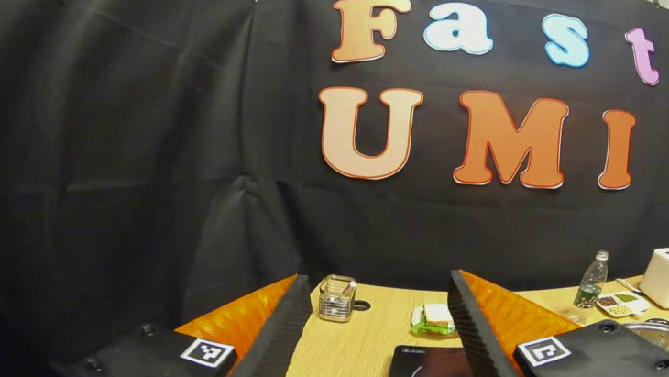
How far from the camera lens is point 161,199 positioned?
0.644m

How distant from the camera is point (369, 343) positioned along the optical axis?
534 mm

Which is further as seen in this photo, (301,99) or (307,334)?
(301,99)

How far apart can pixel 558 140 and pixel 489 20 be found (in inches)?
19.65

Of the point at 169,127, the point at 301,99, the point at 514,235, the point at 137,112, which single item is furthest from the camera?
the point at 301,99

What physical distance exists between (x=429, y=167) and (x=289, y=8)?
2.737 feet

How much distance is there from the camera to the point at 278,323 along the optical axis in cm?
11.0

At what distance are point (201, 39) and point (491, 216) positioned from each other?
103.1 cm

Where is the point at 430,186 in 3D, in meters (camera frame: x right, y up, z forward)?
(0.274, 0.002, 0.813)

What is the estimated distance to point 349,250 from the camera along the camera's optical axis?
91.8 centimetres

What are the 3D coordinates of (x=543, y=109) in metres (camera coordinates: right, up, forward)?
(0.617, 0.248, 0.675)

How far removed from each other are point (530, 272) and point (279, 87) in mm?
1085

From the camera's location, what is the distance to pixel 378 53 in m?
0.830

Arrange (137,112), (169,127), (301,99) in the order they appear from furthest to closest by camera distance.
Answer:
(301,99)
(169,127)
(137,112)

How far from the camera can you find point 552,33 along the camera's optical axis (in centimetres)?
62.7

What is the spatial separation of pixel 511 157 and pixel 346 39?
684 mm

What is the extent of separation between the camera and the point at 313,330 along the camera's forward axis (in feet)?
1.903

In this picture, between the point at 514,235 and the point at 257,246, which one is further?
the point at 257,246

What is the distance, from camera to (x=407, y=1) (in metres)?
0.787

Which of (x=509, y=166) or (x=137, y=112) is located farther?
(x=509, y=166)

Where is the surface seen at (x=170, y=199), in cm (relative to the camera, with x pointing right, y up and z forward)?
(-42.5, -4.7, 67.7)

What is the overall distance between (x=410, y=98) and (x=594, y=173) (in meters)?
0.665

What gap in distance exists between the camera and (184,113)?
690 mm
